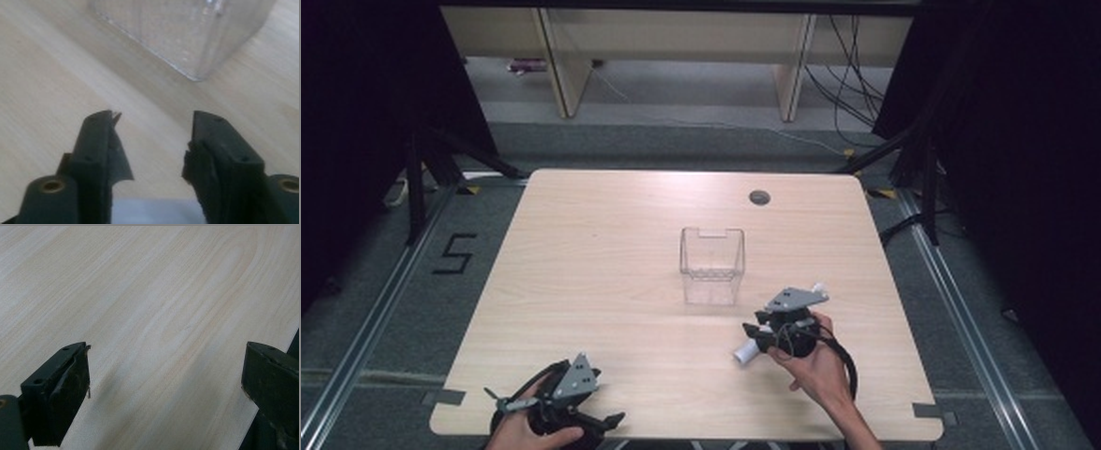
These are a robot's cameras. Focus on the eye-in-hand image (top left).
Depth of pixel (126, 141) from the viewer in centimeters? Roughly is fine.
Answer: ~16 cm
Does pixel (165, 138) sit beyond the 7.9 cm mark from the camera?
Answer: yes
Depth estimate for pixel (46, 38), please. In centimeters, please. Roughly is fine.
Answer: ~19 cm
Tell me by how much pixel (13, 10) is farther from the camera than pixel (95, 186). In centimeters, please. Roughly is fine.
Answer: ~13 cm
